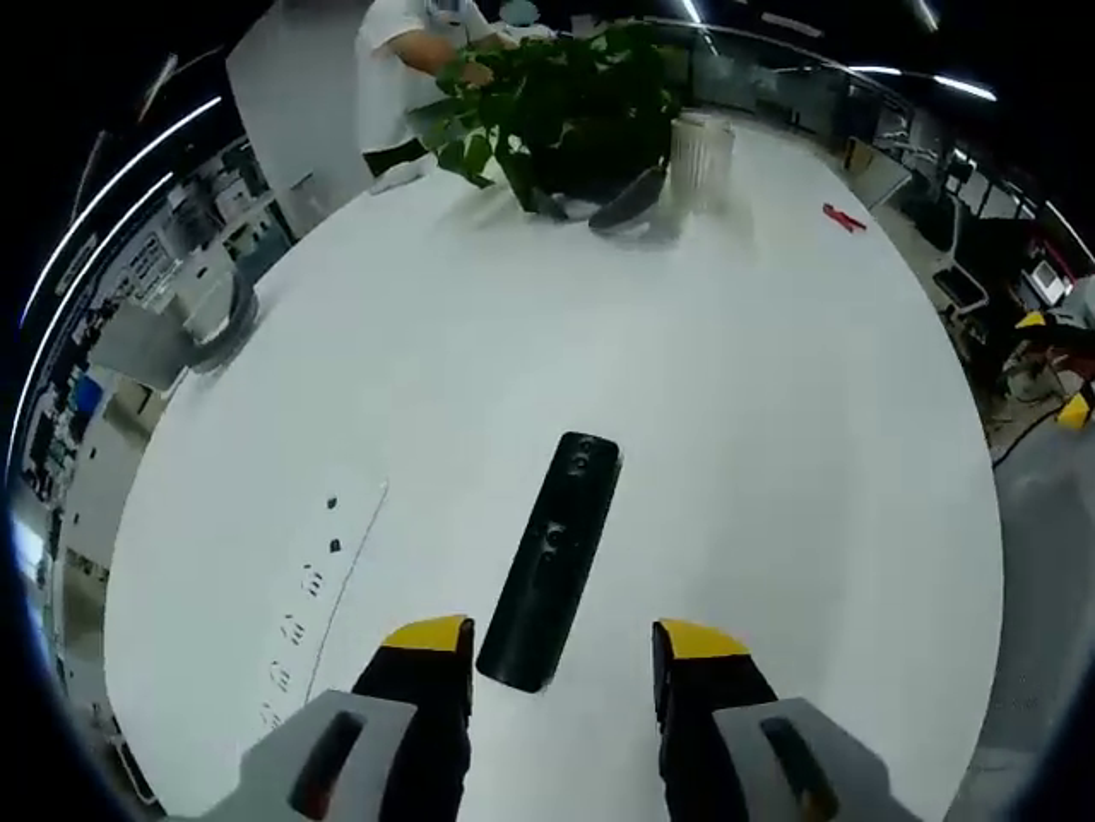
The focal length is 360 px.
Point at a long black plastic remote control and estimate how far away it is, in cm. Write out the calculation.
Position in the image: (541, 591)
Edge pixels: (519, 549), (587, 573)
Apparent size = sqrt((587 - 519)**2 + (573 - 549)**2) = 72 px
Real size ~ 3.9 cm
Distance = focal length * real size / apparent size = 360 * 3.9 / 72 = 19.5 cm
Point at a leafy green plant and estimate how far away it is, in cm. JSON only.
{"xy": [594, 137], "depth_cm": 30.0}
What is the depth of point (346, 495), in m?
0.227
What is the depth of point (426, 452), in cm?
23.9
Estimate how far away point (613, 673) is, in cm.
16.4
